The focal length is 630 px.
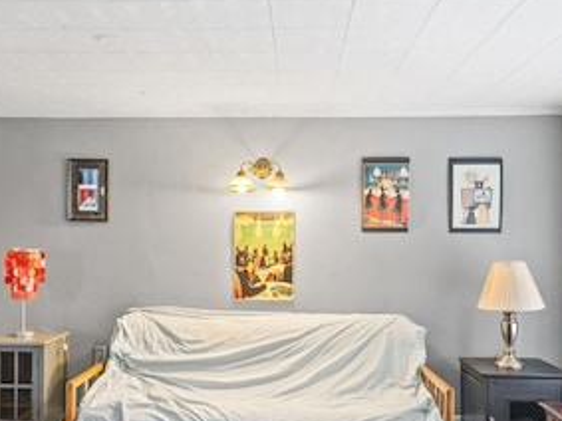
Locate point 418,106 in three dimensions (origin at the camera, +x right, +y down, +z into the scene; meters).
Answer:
(1.02, -0.76, 4.80)

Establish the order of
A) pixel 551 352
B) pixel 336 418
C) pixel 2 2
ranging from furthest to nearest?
pixel 551 352, pixel 336 418, pixel 2 2

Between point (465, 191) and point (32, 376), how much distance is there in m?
3.49

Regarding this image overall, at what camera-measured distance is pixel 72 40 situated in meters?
3.29

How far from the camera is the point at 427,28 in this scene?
3.12m

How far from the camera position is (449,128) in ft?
16.3

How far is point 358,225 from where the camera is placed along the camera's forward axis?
194 inches

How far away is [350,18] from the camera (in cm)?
300

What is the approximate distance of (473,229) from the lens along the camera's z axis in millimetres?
4894

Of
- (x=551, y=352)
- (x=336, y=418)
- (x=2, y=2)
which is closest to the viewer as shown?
(x=2, y=2)

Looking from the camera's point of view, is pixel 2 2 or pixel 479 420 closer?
pixel 2 2

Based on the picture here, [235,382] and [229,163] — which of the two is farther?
[229,163]

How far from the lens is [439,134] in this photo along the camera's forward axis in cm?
497

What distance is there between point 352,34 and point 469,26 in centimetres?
56

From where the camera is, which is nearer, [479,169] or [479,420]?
[479,420]

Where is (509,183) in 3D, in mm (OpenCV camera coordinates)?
(1772, -193, 4929)

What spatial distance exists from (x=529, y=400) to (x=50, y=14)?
11.8 ft

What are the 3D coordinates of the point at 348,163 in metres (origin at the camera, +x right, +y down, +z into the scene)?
(0.53, -0.35, 4.98)

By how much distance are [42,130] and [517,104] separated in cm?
366

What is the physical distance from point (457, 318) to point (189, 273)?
2.14m

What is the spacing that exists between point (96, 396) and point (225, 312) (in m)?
1.25

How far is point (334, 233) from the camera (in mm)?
4930

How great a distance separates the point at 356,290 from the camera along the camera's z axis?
489 centimetres
